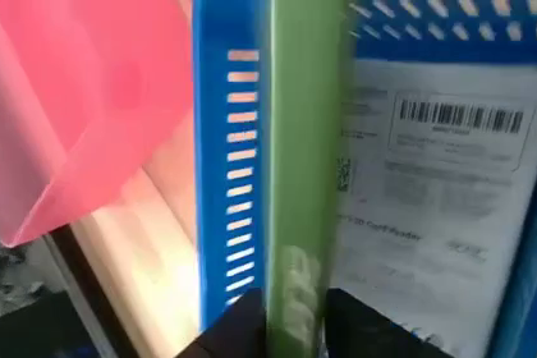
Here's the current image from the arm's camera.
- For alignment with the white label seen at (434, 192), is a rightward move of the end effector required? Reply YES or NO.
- YES.
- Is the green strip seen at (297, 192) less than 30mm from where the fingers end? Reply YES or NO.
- NO.
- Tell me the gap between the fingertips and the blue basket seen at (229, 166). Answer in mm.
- 63mm.
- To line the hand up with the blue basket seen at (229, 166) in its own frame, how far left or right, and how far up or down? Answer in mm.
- Left 21mm, up 27mm.
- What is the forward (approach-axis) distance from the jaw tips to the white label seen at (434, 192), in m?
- 0.046m.
